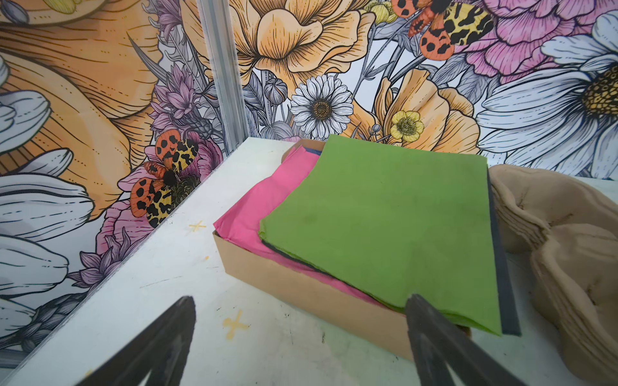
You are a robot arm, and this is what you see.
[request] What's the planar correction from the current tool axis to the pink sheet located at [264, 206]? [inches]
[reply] 1.5 in left, 1.6 in down
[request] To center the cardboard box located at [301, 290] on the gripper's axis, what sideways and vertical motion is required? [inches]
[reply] 0.1 in right, 2.6 in down
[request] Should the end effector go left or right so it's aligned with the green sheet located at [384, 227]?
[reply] right
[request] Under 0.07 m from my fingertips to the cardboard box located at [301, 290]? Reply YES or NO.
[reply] NO
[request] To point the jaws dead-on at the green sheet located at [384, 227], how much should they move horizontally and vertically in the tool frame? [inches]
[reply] 3.2 in right, 1.5 in down
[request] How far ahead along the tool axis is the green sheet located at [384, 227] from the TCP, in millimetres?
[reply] 106 mm
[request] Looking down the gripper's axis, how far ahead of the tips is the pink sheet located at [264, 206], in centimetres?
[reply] 14.6 cm
